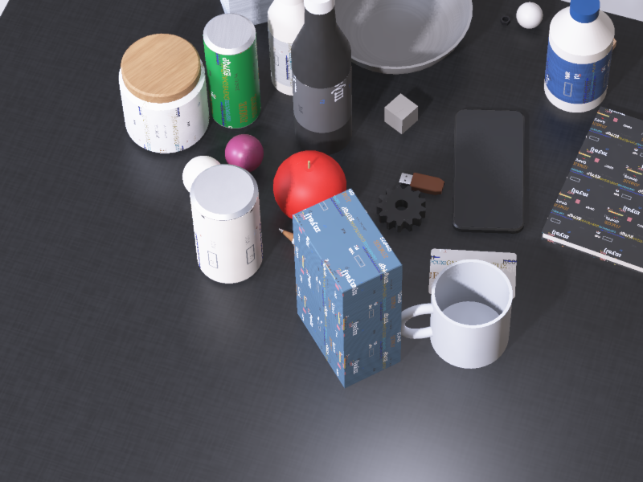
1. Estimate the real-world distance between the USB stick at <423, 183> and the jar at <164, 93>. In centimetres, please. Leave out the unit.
28
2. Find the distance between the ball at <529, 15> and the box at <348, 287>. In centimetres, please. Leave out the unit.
50
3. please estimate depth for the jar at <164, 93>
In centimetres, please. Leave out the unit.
240
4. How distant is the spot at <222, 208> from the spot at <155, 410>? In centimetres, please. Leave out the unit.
21
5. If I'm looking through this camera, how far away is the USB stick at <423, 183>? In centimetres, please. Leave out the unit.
244
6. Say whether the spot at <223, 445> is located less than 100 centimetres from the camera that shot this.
No.
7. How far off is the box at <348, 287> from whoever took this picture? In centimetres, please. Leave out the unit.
218
